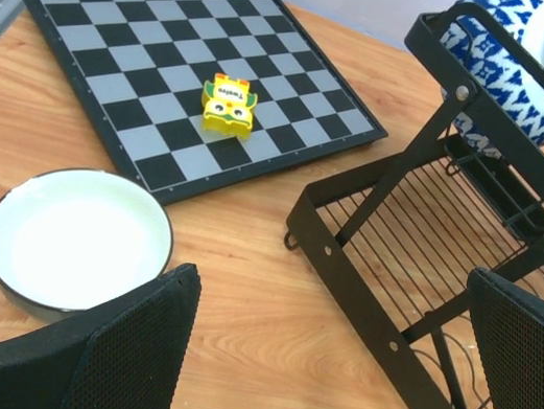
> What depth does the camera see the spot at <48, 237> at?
0.345 metres.
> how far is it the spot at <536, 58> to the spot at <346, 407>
0.295 metres.
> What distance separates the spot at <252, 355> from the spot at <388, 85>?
0.454 metres.
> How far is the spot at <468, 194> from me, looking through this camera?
0.570 metres.
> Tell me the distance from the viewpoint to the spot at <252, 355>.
0.370 metres.
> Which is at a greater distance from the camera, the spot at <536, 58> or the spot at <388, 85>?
The spot at <388, 85>.
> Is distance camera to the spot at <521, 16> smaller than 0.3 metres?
Yes.
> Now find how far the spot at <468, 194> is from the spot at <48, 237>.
0.477 metres.
